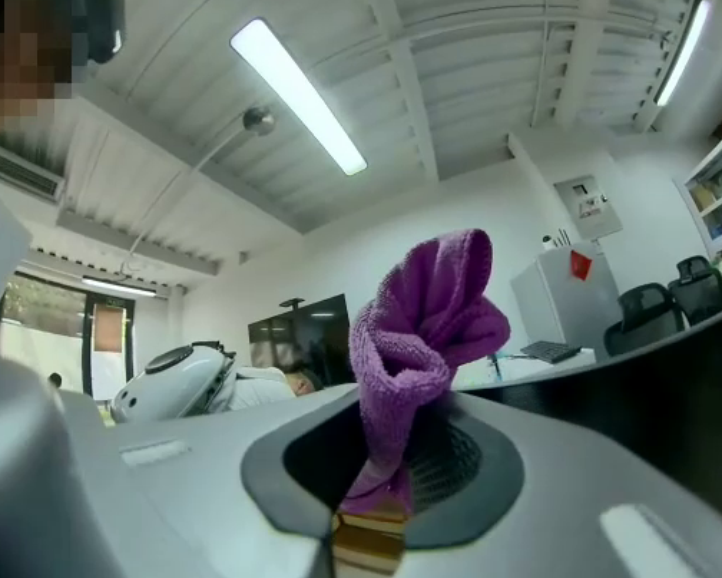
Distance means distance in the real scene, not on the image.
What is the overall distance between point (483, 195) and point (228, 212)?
8.605 ft

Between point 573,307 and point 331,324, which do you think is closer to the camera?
point 573,307

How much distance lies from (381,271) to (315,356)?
946 mm

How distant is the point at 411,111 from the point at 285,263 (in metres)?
2.057

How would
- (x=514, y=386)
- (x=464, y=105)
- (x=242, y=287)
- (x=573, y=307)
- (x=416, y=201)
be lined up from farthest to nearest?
1. (x=242, y=287)
2. (x=416, y=201)
3. (x=464, y=105)
4. (x=573, y=307)
5. (x=514, y=386)

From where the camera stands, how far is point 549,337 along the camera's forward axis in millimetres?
987

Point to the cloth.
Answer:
[414, 321]

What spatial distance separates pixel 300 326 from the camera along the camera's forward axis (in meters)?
1.859

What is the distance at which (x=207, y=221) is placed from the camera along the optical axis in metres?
2.180

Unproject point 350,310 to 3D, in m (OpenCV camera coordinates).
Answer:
(-0.105, 0.206, 2.076)

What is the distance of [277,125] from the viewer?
1322 millimetres

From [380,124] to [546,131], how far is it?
1.593m

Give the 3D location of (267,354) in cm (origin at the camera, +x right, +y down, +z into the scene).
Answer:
(-92.1, 64.0, 202.5)

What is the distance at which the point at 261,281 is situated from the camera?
268.8 cm

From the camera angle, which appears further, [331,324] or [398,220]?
[398,220]

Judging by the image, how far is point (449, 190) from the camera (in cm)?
184.9

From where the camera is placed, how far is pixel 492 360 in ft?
4.386

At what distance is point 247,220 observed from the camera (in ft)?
7.640
